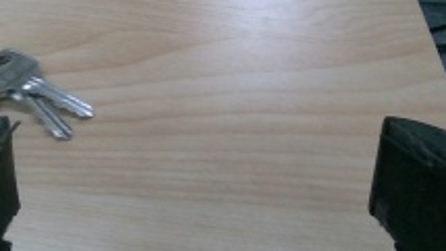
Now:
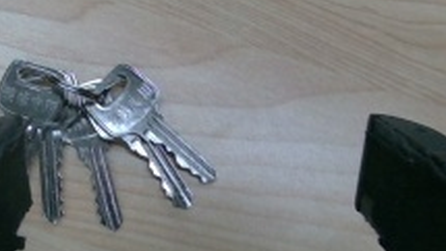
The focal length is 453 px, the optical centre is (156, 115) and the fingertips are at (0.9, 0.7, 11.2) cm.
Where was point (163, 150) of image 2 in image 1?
[44, 99]
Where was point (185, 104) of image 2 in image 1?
[65, 72]
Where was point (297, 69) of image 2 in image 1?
[156, 37]
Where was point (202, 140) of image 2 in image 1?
[82, 92]
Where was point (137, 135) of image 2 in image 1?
[19, 92]
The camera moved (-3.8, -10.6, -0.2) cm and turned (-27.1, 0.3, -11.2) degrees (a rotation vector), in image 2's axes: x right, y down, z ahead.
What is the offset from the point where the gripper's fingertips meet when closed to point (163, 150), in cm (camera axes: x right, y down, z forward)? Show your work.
In image 1: (44, 99)
Lens distortion: small
Without the rotation = (44, 99) rotated by (27.1, -0.3, 11.2) degrees = (53, -163)
Parallax in y = -163 - 150 = -313 px
Pixels from centre = -163 - 115 = -278 px
Depth = (focal length * move down - pixels from centre * move ahead) / parallax = (453 * (-10.6) - (-278) * (-0.2)) / (-313) = (-4801.8 - 55.6) / (-313) = -4857.4 / (-313) = 15.5 cm
Right of the camera = (x - centre x) * depth / focal length = (163 - 156) * 15.5 / 453 = 0.2 cm
Down from the camera = (y - centre y) * depth / focal length = (150 - 115) * 15.5 / 453 = 1.2 cm
From the fingertips = (right, down, depth) - fingertips = (0.2, 1.2, 15.5) - (0.9, 0.7, 11.2) = (-0.7, 0.5, 4.3) cm
Between the fingers? no
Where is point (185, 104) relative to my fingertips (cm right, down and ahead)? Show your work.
In image 1: (65, 72)
Lens distortion: small
Without the rotation = (65, 72) rotated by (27.1, -0.3, 11.2) degrees = (81, -195)
Parallax in y = -195 - 104 = -299 px
Pixels from centre = -195 - 115 = -310 px
Depth = (focal length * move down - pixels from centre * move ahead) / parallax = (453 * (-10.6) - (-310) * (-0.2)) / (-299) = (-4801.8 - 62) / (-299) = -4863.8 / (-299) = 16.3 cm
Right of the camera = (x - centre x) * depth / focal length = (185 - 156) * 16.3 / 453 = 1.0 cm
Down from the camera = (y - centre y) * depth / focal length = (104 - 115) * 16.3 / 453 = -0.4 cm
From the fingertips = (right, down, depth) - fingertips = (1.0, -0.4, 16.3) - (0.9, 0.7, 11.2) = (0.1, -1.1, 5.1) cm
Between the fingers? no
